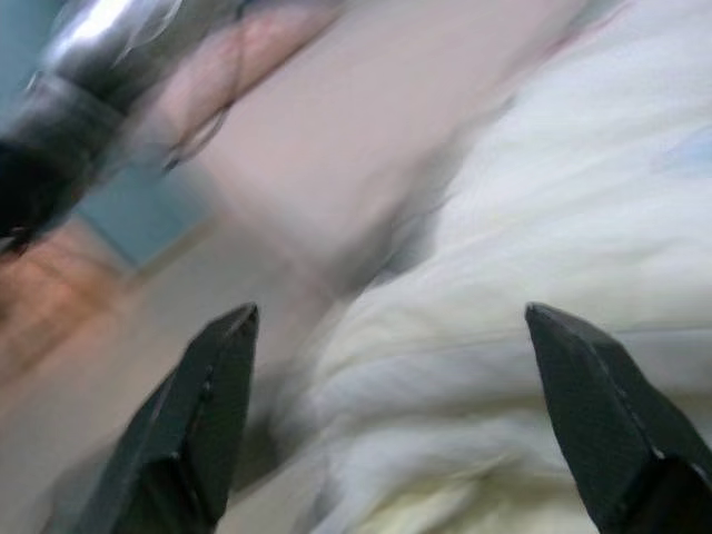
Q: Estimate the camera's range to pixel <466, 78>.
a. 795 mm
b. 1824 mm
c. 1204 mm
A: a. 795 mm
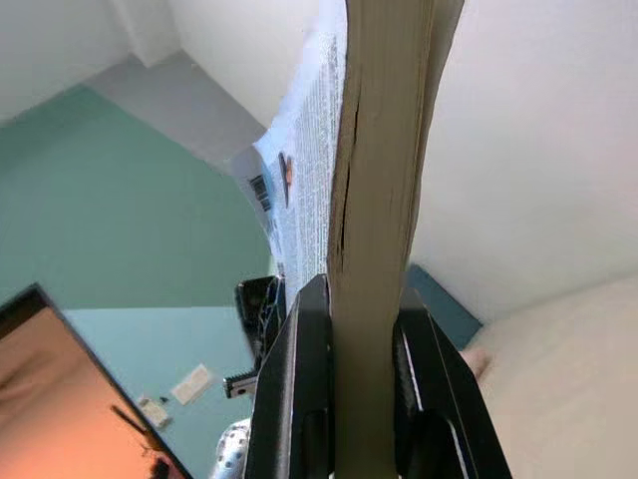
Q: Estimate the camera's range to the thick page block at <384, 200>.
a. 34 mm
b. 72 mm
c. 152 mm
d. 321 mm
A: b. 72 mm
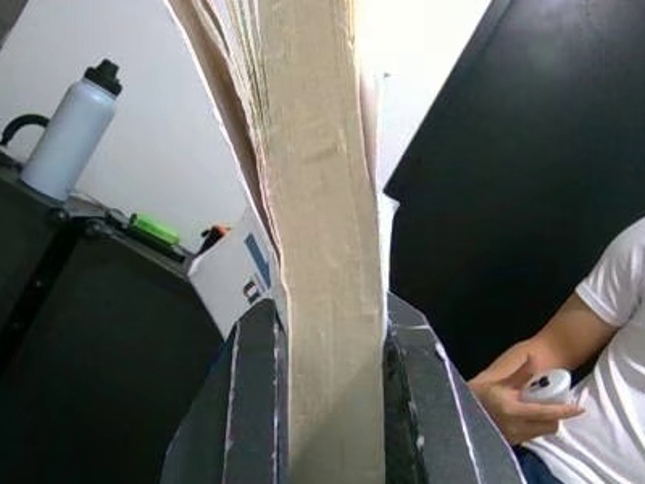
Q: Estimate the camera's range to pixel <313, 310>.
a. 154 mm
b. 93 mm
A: b. 93 mm
